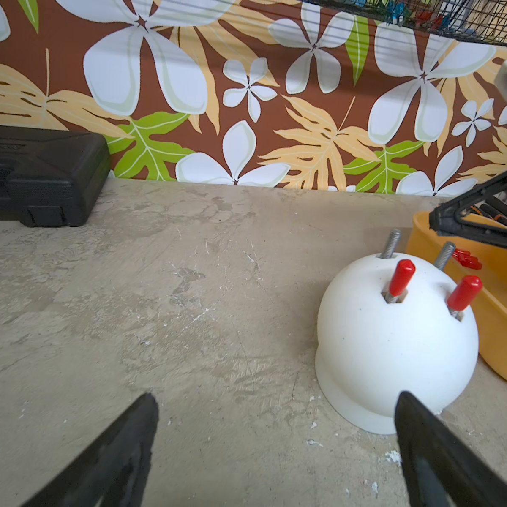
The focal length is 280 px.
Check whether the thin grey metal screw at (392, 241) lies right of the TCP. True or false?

true

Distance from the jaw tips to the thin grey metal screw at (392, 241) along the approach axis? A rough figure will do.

14 centimeters

